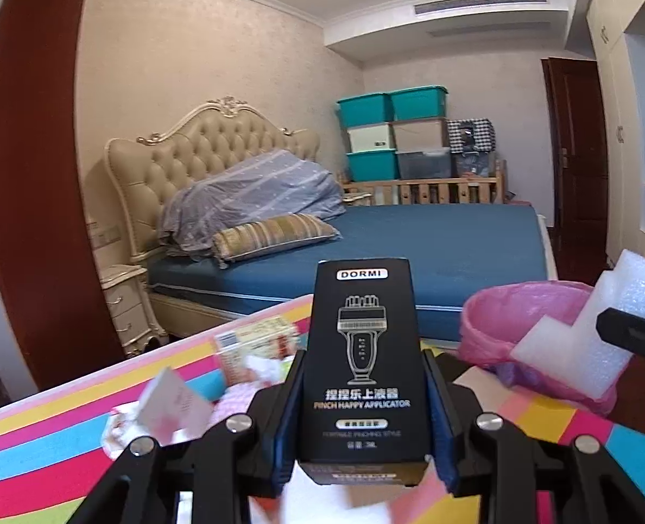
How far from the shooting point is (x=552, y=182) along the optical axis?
123.82 inches

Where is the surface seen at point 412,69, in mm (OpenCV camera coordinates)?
(1078, -2513, 3727)

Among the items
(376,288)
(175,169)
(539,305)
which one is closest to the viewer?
(376,288)

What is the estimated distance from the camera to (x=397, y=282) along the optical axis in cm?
12.5

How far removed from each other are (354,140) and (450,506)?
3.692 m

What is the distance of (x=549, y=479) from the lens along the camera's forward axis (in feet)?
0.173

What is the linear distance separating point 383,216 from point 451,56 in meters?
2.904

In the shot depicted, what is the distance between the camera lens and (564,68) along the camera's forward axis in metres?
2.480

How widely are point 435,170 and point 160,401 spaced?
330.6 centimetres

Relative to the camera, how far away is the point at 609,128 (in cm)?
178.3

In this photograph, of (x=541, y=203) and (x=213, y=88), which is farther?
(x=541, y=203)

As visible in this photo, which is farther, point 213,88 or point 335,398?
point 213,88

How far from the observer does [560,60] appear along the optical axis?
8.133 ft

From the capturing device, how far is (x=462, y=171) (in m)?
3.024

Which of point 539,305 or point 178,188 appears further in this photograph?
point 178,188

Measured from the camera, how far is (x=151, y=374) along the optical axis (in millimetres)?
409

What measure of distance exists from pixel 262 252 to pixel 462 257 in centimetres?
81.6

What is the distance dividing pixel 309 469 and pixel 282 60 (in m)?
3.438

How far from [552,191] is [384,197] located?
2.023 m

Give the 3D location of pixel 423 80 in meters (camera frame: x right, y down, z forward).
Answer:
(1.211, -2.335, 3.691)

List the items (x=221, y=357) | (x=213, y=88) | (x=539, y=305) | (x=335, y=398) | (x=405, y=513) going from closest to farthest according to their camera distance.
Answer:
1. (x=335, y=398)
2. (x=405, y=513)
3. (x=221, y=357)
4. (x=539, y=305)
5. (x=213, y=88)

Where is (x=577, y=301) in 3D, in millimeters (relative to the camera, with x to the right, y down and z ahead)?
(381, 56, 396)

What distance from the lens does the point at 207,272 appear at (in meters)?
1.461
